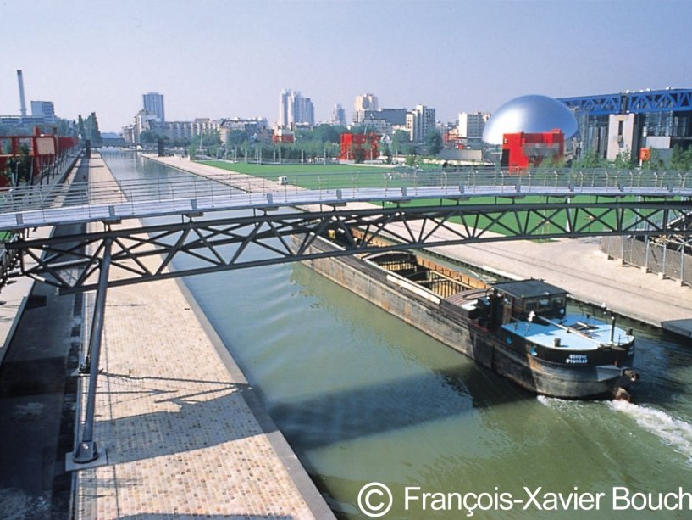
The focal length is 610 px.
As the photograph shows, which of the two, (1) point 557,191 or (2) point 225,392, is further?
(1) point 557,191

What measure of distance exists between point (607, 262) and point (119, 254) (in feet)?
78.0

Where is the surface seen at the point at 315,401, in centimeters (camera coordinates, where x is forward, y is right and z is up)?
(1631, -82, -381)

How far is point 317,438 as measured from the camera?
47.5ft

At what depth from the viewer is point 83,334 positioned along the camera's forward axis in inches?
735

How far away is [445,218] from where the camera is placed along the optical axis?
1695 cm

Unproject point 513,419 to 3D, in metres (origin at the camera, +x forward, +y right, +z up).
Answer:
(15.65, 4.34, -4.12)

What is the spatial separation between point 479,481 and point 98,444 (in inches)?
314

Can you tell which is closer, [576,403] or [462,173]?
[576,403]

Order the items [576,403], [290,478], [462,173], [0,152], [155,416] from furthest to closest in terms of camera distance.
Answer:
[0,152] → [462,173] → [576,403] → [155,416] → [290,478]

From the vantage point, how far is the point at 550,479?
13.1 metres

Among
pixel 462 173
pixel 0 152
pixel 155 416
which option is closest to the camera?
pixel 155 416

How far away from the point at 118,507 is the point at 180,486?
3.64ft

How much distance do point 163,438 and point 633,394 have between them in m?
12.2

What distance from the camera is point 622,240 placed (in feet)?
93.4

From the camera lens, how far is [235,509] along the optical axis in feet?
33.6

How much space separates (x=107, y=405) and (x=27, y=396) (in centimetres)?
197

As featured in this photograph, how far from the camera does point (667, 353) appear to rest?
1924cm

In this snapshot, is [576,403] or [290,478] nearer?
[290,478]

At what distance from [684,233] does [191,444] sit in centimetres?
1692

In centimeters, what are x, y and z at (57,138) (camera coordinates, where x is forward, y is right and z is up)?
(6018, -2869, 1203)

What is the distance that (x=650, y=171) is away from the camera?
2262 cm

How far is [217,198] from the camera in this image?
1543 cm
